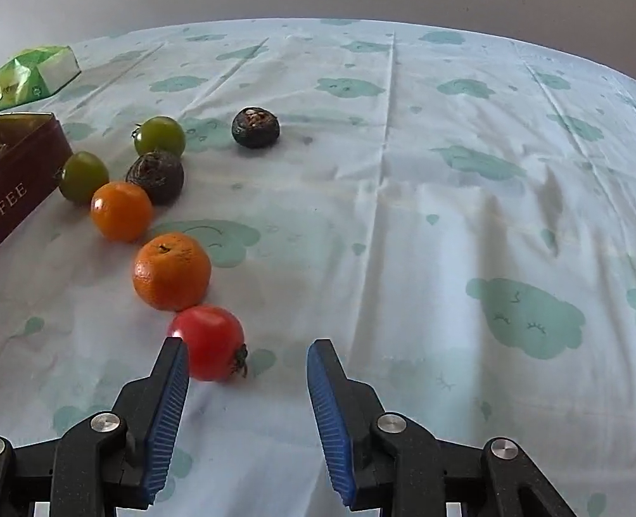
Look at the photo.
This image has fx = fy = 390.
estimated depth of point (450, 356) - 6.4 inches
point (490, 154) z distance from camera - 10.4 inches
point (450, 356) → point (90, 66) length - 24.4 inches
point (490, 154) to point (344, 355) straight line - 7.7 inches
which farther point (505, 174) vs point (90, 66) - point (90, 66)
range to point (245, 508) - 4.7 inches
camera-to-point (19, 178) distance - 8.7 inches
